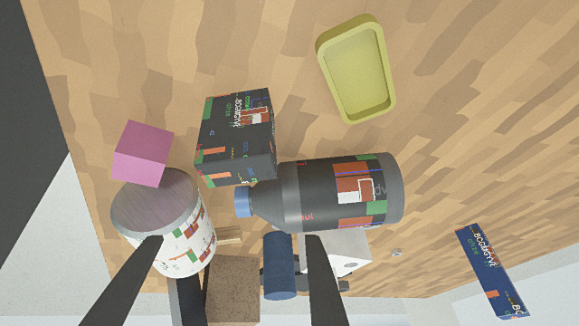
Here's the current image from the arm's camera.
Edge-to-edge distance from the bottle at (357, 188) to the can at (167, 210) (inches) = 1.3 inches
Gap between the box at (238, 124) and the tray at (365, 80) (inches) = 1.7 inches
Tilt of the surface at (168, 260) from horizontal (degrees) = 6°
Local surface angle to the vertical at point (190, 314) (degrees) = 0°
